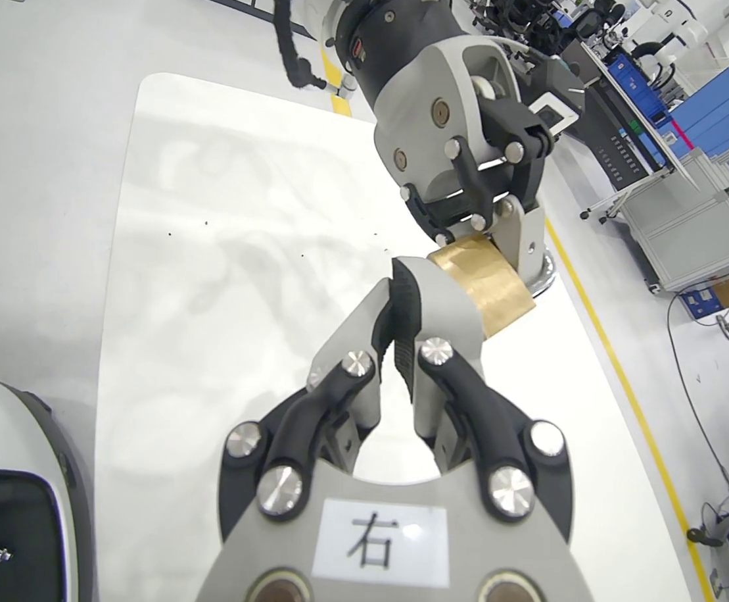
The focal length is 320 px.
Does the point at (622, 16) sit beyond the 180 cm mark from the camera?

Yes.

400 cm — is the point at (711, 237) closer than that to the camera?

Yes.

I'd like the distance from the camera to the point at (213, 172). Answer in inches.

The depth is 13 in.

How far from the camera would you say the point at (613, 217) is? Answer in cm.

I'd estimate 273 cm.

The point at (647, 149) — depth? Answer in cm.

Depth: 218 cm.

